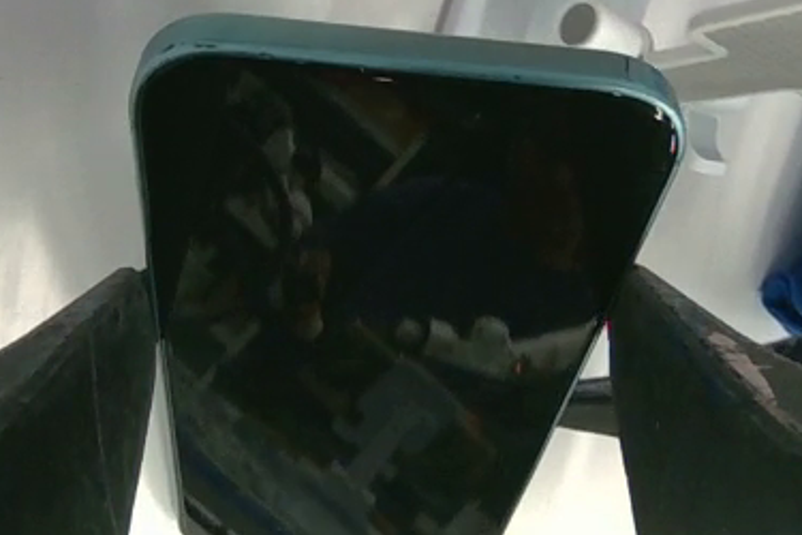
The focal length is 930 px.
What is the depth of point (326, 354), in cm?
14.6
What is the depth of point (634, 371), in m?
0.132
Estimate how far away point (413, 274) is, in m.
0.135
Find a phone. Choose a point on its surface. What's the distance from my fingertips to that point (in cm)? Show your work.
Where the fingertips would meet: pixel (383, 290), depth ~ 14.9 cm
Phone: pixel (403, 180), depth ~ 12.3 cm
Forward = object depth - fingertip depth = 12.3 - 14.9 = -2.6 cm
Right of the fingertips ~ 0.3 cm
Down from the fingertips ~ -1.8 cm
Total distance = sqrt(forward**2 + right**2 + down**2) = sqrt((-2.6)**2 + 0.3**2 + (-1.8)**2) = 3.2 cm
